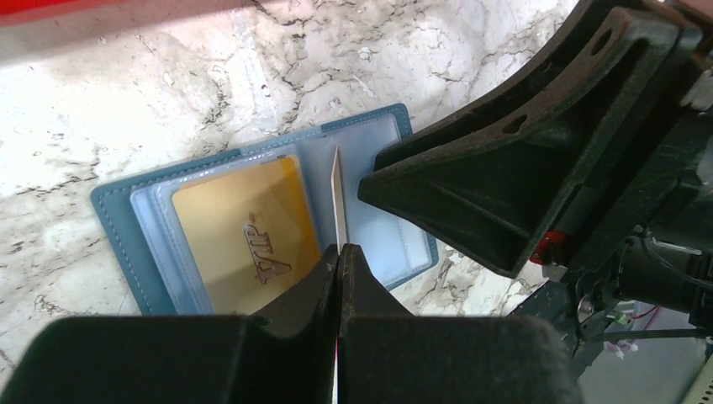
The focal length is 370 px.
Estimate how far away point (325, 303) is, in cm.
8.6
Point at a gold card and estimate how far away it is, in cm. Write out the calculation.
Position in the image: (244, 209)
Endpoints: (193, 256), (312, 222)
Apparent size = √((312 - 193)² + (256 - 222)²) = 124 px
Actual size ≈ 5.6 cm
Depth = focal length · actual size / apparent size = 370 · 5.6 / 124 = 16.7 cm
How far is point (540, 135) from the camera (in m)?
0.124
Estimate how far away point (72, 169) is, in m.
0.131
